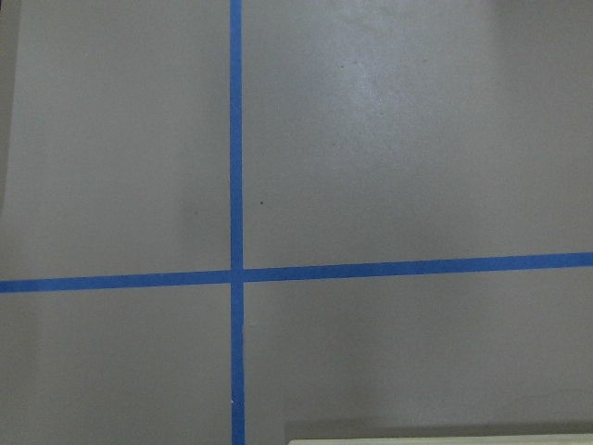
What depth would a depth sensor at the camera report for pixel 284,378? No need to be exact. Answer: 317 millimeters
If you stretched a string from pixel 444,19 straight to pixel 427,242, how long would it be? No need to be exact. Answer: 186 millimeters
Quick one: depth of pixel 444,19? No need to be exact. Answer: 351 millimeters
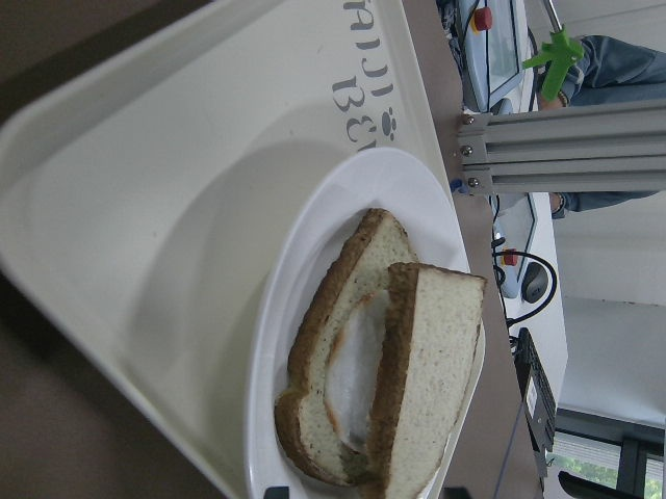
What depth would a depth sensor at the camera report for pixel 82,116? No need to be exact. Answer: 150 millimeters
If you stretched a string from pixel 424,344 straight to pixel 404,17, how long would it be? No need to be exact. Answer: 200 millimeters
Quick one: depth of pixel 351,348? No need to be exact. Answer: 247 millimeters
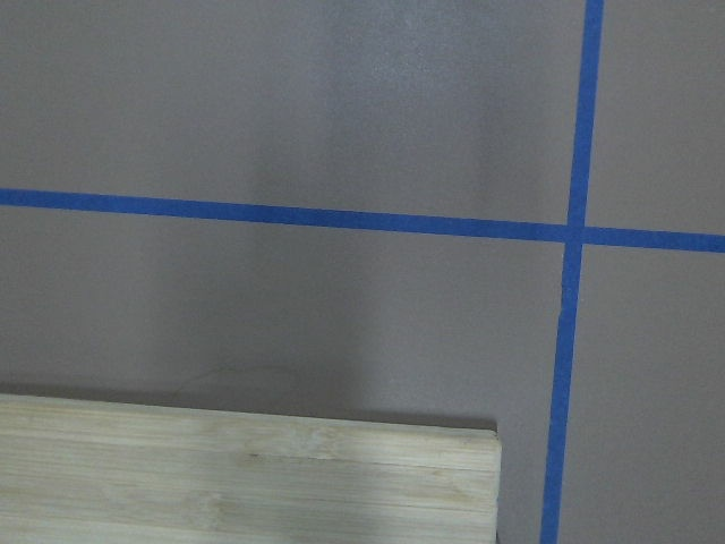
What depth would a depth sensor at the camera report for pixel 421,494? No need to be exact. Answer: 292 millimeters
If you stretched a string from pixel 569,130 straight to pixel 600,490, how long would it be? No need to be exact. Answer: 208 millimeters
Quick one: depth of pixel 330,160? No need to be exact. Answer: 306 millimeters
